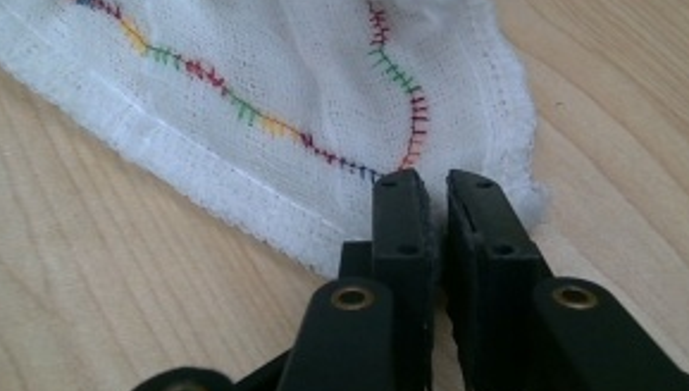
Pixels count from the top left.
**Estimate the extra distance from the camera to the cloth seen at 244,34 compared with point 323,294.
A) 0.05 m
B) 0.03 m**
B

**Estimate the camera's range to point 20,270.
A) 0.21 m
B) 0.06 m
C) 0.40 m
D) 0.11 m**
D

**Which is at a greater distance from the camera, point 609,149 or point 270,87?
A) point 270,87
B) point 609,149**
B

